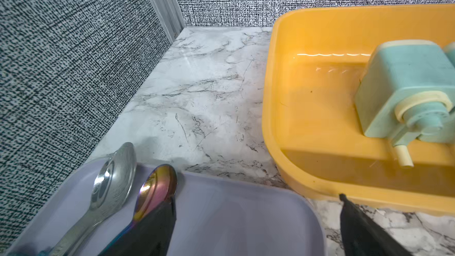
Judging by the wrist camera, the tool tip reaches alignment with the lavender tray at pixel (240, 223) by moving down.
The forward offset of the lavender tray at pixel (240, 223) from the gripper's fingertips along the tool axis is 3.1 centimeters.
